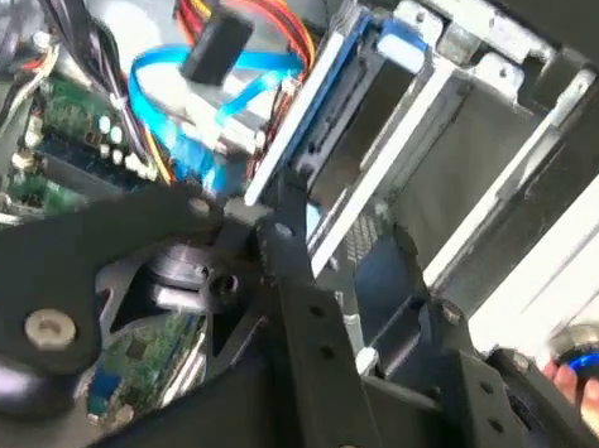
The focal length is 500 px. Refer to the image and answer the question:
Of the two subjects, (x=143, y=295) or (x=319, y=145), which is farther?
(x=319, y=145)

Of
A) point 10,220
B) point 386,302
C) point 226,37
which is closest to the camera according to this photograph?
point 386,302

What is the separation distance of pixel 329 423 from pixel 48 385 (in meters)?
0.036

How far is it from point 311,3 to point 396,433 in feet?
0.948

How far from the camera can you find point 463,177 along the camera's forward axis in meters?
0.266

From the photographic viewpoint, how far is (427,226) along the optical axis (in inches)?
11.23

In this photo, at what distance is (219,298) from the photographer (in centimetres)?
10.6

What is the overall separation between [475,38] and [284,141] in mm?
80

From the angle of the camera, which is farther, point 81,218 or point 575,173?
point 575,173

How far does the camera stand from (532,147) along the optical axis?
179mm

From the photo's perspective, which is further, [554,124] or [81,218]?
[554,124]

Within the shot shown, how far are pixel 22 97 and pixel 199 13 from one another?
208 millimetres

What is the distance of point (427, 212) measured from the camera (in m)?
0.295

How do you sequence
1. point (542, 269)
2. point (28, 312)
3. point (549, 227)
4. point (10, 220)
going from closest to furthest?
point (28, 312) < point (549, 227) < point (10, 220) < point (542, 269)

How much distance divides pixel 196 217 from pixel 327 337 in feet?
0.127

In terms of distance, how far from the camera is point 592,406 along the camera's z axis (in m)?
0.376

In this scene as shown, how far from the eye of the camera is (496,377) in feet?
0.313

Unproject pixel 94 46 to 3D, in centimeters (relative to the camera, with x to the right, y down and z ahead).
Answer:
(-10.3, -8.9, 25.5)

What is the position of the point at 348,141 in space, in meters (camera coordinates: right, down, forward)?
(0.019, -0.032, 0.197)

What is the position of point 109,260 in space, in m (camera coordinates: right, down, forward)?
(-0.031, 0.006, 0.082)

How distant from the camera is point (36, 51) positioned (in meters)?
0.297

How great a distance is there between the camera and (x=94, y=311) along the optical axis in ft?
0.236

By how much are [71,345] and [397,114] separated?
0.154m
